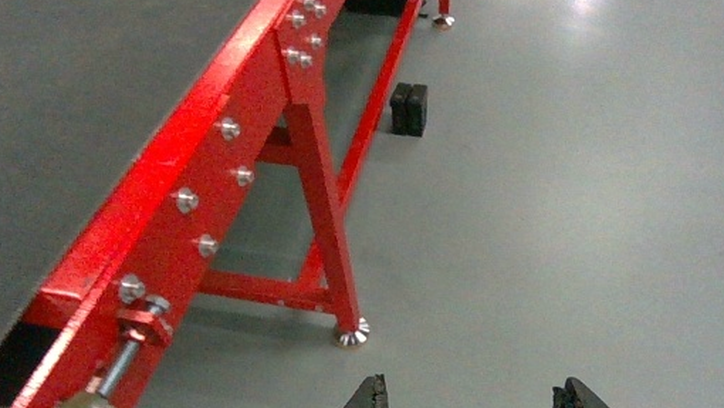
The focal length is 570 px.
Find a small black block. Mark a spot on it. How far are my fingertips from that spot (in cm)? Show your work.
Where the fingertips would meet: at (462, 373), depth ≈ 10.1 cm
Small black block: at (413, 107), depth ≈ 163.0 cm
Ahead = object depth − fingertip depth = 163.0 − 10.1 = 152.9 cm
Right of the fingertips ≈ -0.4 cm
Down from the fingertips ≈ -41.9 cm
Total distance = √(ahead² + right² + down²) = √(152.9² + (-0.4)² + (-41.9)²) = 158.5 cm
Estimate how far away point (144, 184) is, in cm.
41.4
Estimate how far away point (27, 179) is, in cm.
42.5
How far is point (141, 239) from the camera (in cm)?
38.5
